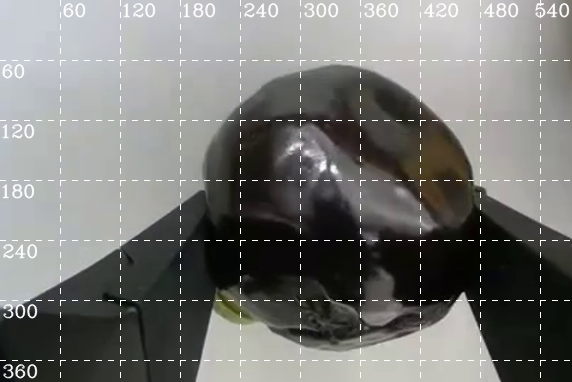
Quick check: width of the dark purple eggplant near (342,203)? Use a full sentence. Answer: The dark purple eggplant near (342,203) has a width of 2.0 in.
